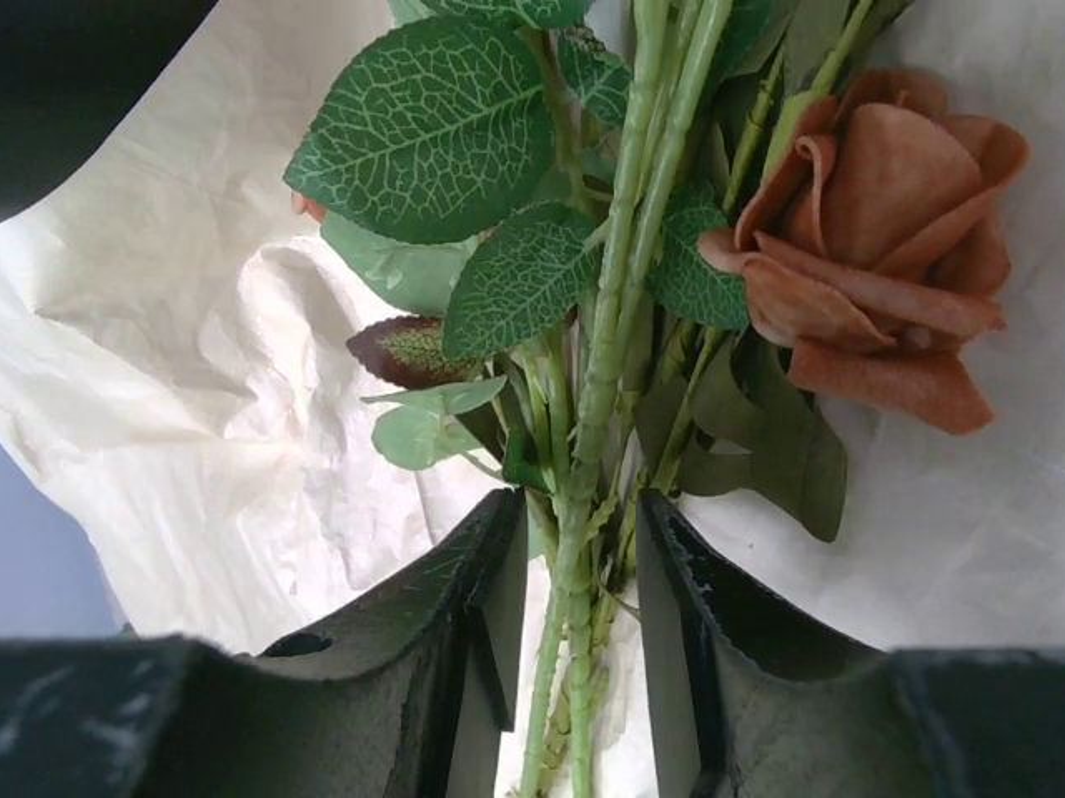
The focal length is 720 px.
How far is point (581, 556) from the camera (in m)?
0.163
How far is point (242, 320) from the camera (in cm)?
23.1
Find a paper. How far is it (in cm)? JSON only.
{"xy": [137, 323], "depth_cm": 21.5}
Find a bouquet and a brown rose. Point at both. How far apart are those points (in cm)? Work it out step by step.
Bouquet: pixel (671, 231), depth ~ 11.8 cm
Brown rose: pixel (862, 245), depth ~ 9.6 cm
Gap across the image ~ 2.4 cm
Depth gap = 11.8 - 9.6 = 2.2 cm
Distance = sqrt(gap across the image**2 + depth gap**2) = sqrt(2.4**2 + 2.2**2) = 3.3 cm
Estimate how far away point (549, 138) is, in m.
0.116
